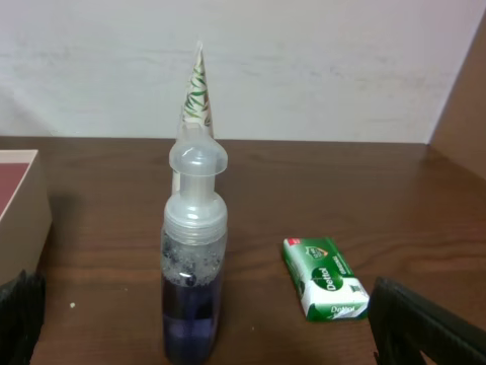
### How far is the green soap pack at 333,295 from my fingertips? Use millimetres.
Approx. 226 millimeters

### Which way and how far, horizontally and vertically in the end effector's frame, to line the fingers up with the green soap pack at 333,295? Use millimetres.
109 millimeters to the right; 135 millimeters down

